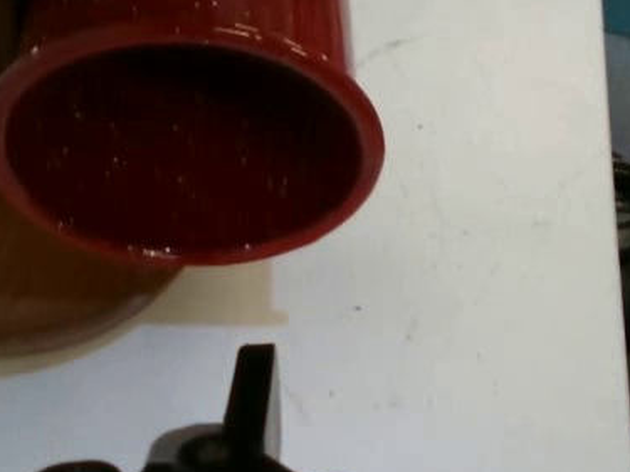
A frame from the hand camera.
Operator: Say the depth of the red mug at [182, 130]. (Unit: cm) Round it. Just the number.
Robot: 31
Operator: Report the point-to-point distance between the red mug at [182, 130] and pixel [157, 17]. (Unit: cm) Round it. Just the number.
Robot: 9
Operator: Tell me the distance between the camera and pixel [163, 185]. (Unit: cm) Round it. Just the number.
Robot: 30
Operator: Could you tell me how far apart pixel [610, 239] and pixel [501, 368] really are? (Unit: cm) Round it. Just the number.
Robot: 7
Operator: Can you tell how far pixel [27, 277] is from the camera? (Unit: cm) Round it. Just the number.
Robot: 32
Operator: Which is more close to camera, pixel [157, 17] or pixel [501, 368]?
Robot: pixel [157, 17]
Operator: Less than 86 centimetres between the lens and pixel [610, 239]?
Robot: yes
Operator: Tell me how far into the scene pixel [309, 277] sits, measured from the camera. (Unit: cm) Round it. Just the number.
Robot: 34
